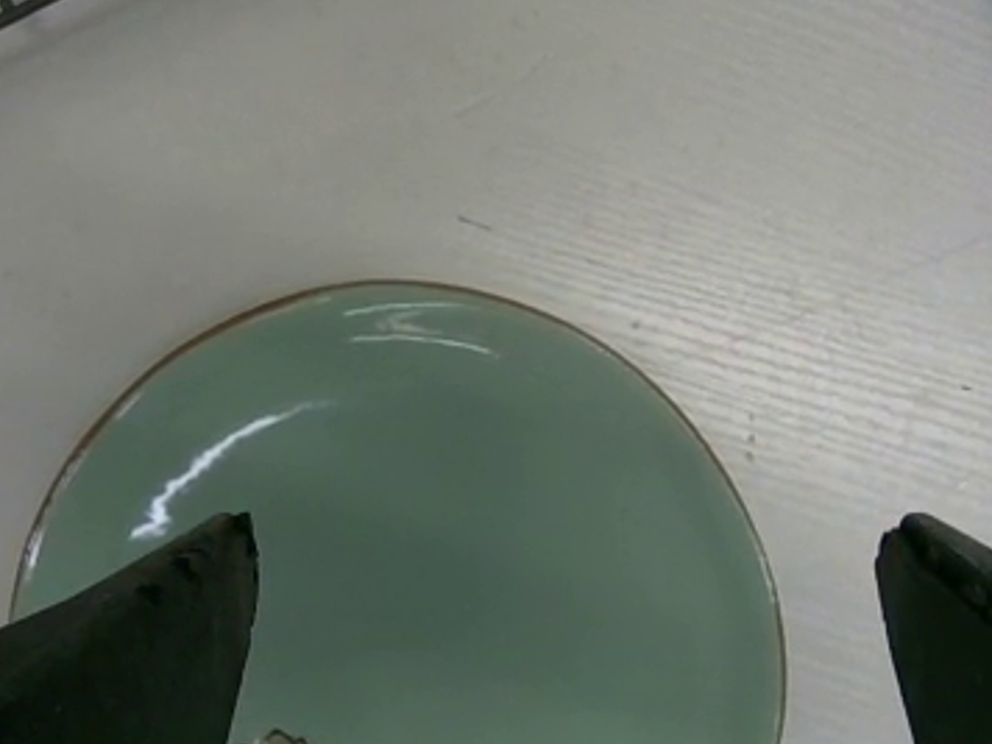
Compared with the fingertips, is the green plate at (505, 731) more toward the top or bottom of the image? bottom
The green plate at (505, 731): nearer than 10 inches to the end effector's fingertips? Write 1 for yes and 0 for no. 1
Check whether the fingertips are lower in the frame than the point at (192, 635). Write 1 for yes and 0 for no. 0
